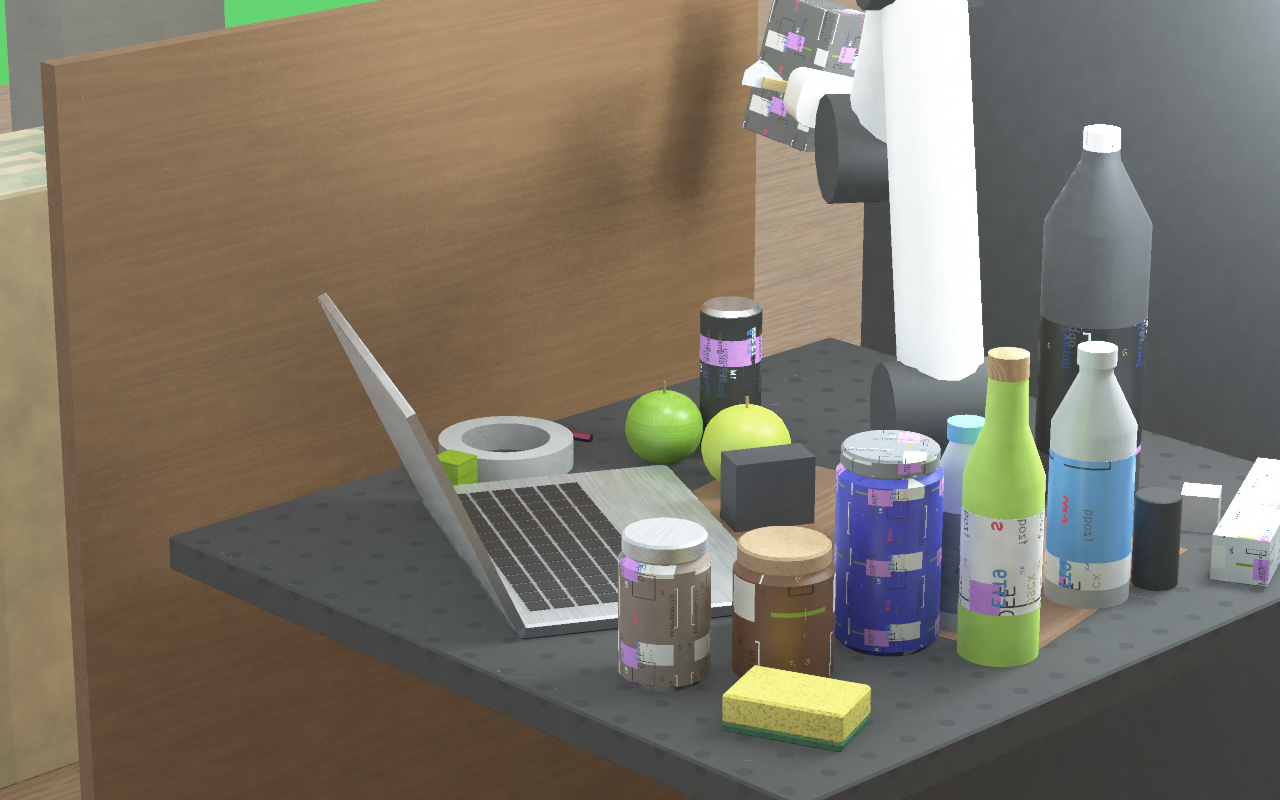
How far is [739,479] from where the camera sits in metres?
2.701

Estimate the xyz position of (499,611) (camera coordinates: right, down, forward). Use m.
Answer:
(-0.107, 0.160, 2.545)

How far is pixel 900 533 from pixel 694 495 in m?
0.363

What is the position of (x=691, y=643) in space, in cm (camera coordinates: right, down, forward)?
(3.7, 17.4, 239.8)

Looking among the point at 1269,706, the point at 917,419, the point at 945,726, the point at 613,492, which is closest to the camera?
the point at 945,726

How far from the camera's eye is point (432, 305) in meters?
3.003

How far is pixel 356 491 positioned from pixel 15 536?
1176 millimetres

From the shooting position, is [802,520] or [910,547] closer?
[910,547]

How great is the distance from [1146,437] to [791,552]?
0.654 metres

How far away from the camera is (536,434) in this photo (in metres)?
2.894

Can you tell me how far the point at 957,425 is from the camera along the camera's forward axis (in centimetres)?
247.9

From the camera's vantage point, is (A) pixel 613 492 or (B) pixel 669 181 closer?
(A) pixel 613 492

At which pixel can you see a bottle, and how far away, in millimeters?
[1093,282], 2710 millimeters

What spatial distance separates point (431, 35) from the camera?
2.928 m

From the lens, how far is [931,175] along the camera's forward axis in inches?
102.51

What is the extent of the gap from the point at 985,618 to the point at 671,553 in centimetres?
24.5

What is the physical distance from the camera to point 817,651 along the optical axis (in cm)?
240.4

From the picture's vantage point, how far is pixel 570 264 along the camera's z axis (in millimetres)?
3112
